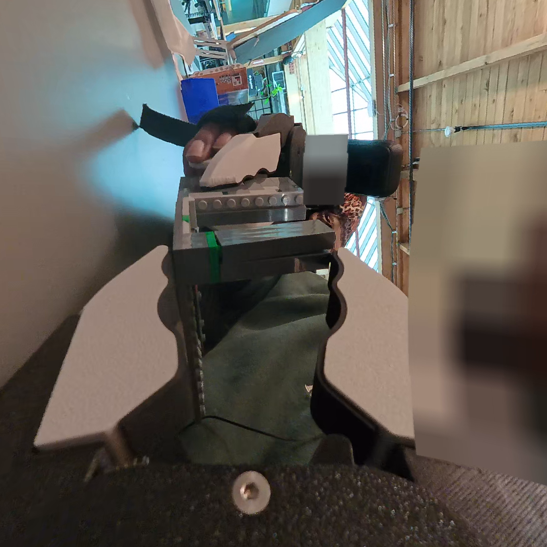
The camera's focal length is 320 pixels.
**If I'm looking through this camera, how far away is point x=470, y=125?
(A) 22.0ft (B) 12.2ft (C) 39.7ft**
(B)

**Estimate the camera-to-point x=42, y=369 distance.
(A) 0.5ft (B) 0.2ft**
(B)

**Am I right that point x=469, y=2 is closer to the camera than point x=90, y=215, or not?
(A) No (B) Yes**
(A)

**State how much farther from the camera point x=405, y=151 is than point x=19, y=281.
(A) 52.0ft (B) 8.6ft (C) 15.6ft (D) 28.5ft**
(C)

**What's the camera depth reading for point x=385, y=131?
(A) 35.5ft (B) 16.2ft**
(B)

